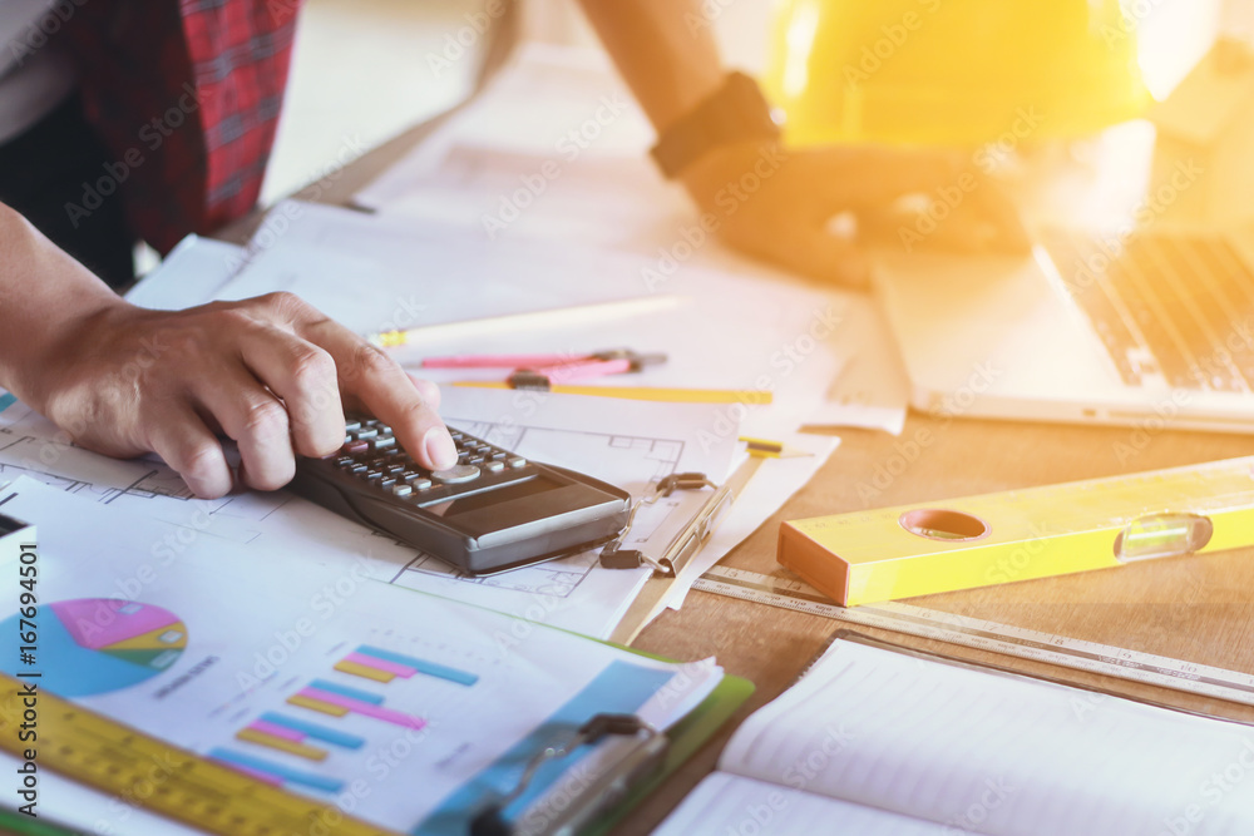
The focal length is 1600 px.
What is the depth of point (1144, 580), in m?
0.609
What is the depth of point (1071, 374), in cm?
78.4
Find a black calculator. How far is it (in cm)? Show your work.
Position in the image: (464, 500)
Endpoints: (296, 470), (625, 525)
Size in the image = sqrt((625 - 296)^2 + (525 - 470)^2) = 334 px
Actual size ≈ 12.5 cm
Distance = focal length * actual size / size in the image = 1600 * 12.5 / 334 = 59.9 cm
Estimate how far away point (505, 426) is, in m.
0.702
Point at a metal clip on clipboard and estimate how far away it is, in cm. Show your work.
Position in the image: (680, 539)
Endpoints: (607, 568), (726, 484)
Size in the image = sqrt((726 - 607)^2 + (568 - 484)^2) = 146 px
Actual size ≈ 5.5 cm
Distance = focal length * actual size / size in the image = 1600 * 5.5 / 146 = 60.3 cm
